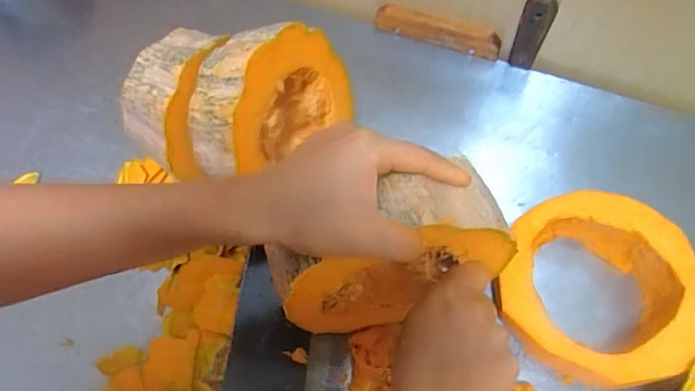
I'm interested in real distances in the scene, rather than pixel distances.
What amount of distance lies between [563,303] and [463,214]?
0.202 meters

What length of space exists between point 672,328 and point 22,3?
2.686ft

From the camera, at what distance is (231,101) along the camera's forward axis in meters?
0.364

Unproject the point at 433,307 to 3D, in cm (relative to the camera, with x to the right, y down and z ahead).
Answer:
(5.4, 7.1, 31.0)

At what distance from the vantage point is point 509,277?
38.9cm

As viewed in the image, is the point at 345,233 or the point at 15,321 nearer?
the point at 345,233

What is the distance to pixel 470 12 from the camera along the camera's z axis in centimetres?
54.0

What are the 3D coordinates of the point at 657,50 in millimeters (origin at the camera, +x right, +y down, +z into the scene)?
(307, -143, 480)

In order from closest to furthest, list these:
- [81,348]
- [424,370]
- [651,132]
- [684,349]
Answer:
[424,370]
[684,349]
[81,348]
[651,132]

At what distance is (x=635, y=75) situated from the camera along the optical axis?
1.670 ft

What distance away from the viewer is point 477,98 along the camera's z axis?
54.2 centimetres

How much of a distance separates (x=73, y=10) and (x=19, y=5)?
8.0 cm

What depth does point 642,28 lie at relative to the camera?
47.2cm

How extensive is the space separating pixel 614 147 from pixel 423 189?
0.310m

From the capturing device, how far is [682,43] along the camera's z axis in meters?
0.464

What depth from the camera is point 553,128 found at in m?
0.520

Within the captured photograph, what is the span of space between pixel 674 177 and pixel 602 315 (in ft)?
0.535

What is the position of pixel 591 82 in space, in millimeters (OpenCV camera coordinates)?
(271, -125, 538)

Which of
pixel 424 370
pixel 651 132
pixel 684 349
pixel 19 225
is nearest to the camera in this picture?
pixel 19 225

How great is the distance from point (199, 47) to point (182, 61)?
0.89 inches

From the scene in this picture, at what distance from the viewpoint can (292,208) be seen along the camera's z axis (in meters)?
0.267

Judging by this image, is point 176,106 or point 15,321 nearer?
point 176,106

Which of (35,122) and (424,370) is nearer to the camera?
(424,370)
